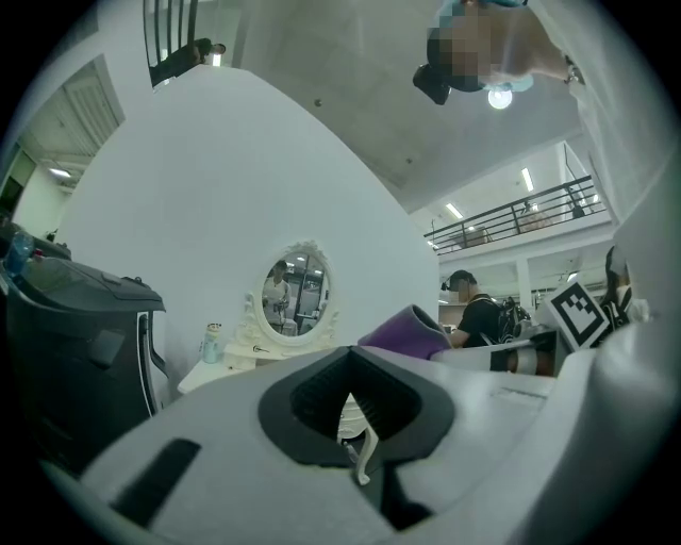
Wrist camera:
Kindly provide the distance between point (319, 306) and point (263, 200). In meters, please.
About 0.861 meters, straight-line.
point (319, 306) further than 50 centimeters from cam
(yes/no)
yes
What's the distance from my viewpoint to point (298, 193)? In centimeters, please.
116.0 centimeters, roughly.
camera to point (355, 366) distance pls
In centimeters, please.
9.3 centimeters from the camera.
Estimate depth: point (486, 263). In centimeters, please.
Somewhere near 275.5 centimeters.
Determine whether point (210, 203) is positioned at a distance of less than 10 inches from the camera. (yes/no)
no
